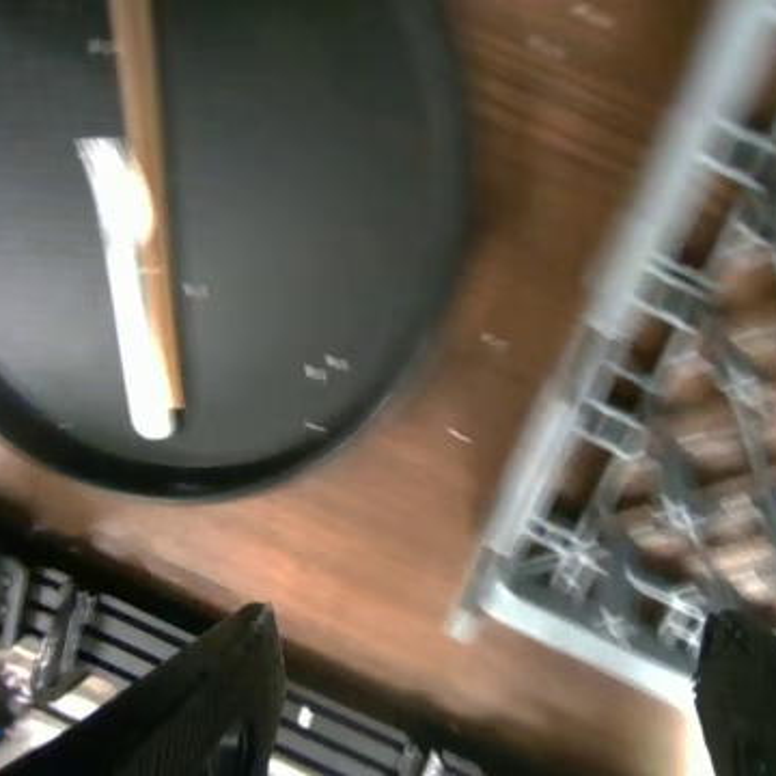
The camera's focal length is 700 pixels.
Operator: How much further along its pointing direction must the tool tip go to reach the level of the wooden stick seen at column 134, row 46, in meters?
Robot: About 0.317 m.
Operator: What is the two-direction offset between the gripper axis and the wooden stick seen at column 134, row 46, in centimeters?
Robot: Left by 18.2 cm, up by 8.2 cm.
